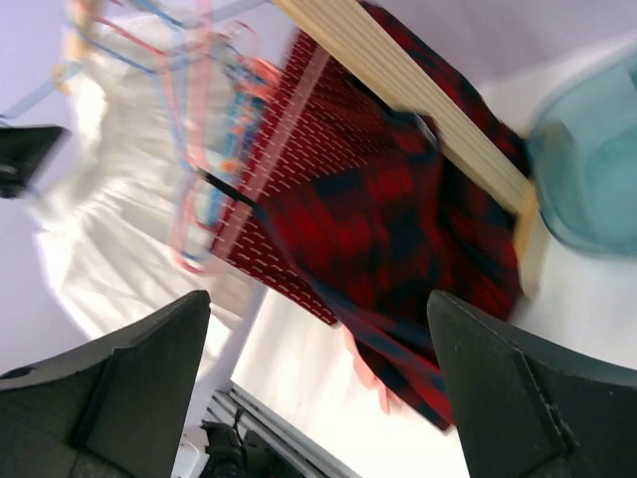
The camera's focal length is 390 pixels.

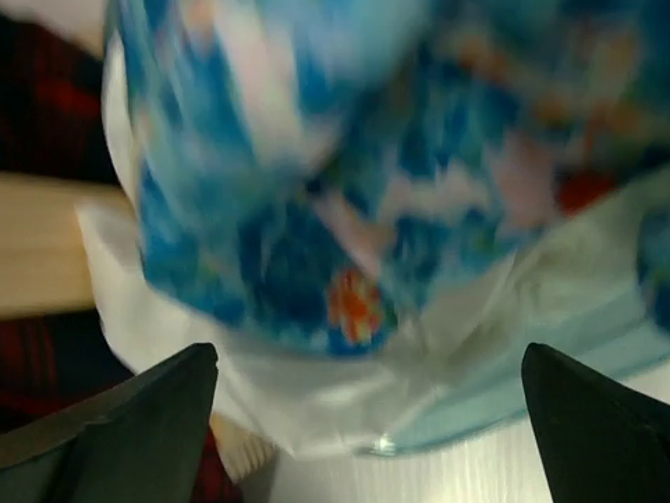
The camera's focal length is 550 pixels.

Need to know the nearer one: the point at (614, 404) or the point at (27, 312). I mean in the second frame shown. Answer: The point at (614, 404), by the look of it.
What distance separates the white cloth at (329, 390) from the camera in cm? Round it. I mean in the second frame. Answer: It's roughly 19 cm from the lens.
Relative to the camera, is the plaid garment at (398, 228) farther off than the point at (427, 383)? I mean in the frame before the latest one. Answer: No
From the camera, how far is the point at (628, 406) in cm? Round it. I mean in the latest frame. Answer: I'd say 9 cm.
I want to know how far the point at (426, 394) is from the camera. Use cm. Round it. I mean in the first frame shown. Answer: I'd estimate 45 cm.
